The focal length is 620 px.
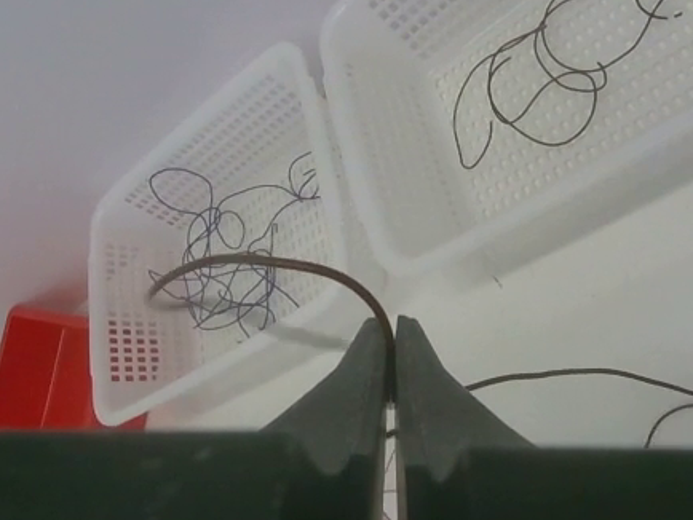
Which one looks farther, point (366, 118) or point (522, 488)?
point (366, 118)

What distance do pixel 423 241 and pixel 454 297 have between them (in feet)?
0.290

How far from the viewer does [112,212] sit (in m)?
0.733

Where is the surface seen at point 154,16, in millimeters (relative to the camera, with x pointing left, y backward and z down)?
(168, -555, -215)

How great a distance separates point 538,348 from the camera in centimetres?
46.9

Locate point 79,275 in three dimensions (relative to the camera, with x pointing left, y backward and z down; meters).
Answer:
(0.362, -0.873, 0.019)

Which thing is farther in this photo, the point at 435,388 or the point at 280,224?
the point at 280,224

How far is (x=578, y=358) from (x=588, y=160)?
15.4 centimetres

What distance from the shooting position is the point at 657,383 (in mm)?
404

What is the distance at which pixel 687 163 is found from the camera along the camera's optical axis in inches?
16.58

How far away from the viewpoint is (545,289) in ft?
1.564

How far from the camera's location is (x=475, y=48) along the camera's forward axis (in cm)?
56.9

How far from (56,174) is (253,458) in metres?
0.740

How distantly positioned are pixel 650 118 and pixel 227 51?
0.387 meters

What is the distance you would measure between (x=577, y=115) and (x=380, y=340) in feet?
1.414

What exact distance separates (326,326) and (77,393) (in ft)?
1.566

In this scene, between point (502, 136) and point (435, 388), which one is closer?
point (435, 388)

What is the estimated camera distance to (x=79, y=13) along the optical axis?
0.538 meters

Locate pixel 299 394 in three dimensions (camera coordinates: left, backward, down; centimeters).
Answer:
(4.5, -61.8, 13.1)

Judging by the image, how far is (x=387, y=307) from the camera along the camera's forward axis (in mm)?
574

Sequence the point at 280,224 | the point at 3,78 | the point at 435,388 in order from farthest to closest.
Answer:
1. the point at 280,224
2. the point at 3,78
3. the point at 435,388

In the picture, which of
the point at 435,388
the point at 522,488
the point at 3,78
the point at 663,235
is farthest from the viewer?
the point at 3,78

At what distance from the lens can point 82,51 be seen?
0.571 meters
